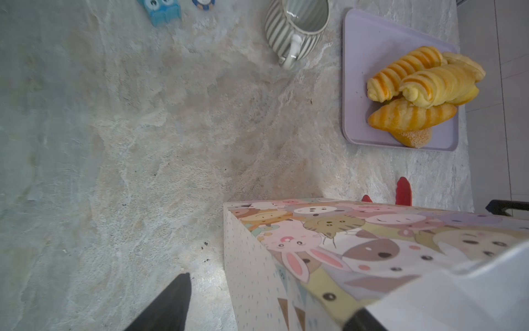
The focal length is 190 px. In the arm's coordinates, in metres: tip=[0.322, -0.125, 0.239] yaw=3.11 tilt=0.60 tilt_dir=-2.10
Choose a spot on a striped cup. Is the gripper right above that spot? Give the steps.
Striped cup: pixel (285, 24)
Spot straight below the gripper: (212, 213)
Offset right in the picture ≈ 0.099 m
Offset up in the picture ≈ 0.275 m
Picture right, in the arm's axes = (cos(yaw), sin(yaw)) = (cos(3.11), sin(3.11)) = (-1.000, 0.032)
Picture up, in the arm's axes = (-sin(yaw), cos(yaw)) = (-0.032, -1.000)
Move = offset right × picture right + offset up × picture up = 0.099 × (-1.000, 0.032) + 0.275 × (-0.032, -1.000) = (-0.108, -0.272) m
New position = tip + move = (0.322, -0.125) + (-0.108, -0.272) = (0.214, -0.397) m
Length of the move = √((-0.108)² + (-0.272)²) = 0.293 m
Lined up (within 0.02 m)? 0.293 ≥ 0.02, so no
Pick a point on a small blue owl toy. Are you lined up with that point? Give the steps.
Small blue owl toy: pixel (158, 11)
Spot straight below the gripper: (212, 213)
Offset right in the picture ≈ -0.083 m
Offset up in the picture ≈ 0.284 m
Picture right, in the arm's axes = (cos(yaw), sin(yaw)) = (cos(3.11), sin(3.11)) = (-1.000, 0.032)
Picture up, in the arm's axes = (-sin(yaw), cos(yaw)) = (-0.032, -1.000)
Move = offset right × picture right + offset up × picture up = -0.083 × (-1.000, 0.032) + 0.284 × (-0.032, -1.000) = (0.074, -0.287) m
New position = tip + move = (0.322, -0.125) + (0.074, -0.287) = (0.396, -0.412) m
Length of the move = √(0.074² + (-0.287)²) = 0.296 m
Lined up (within 0.02 m)? 0.296 ≥ 0.02, so no
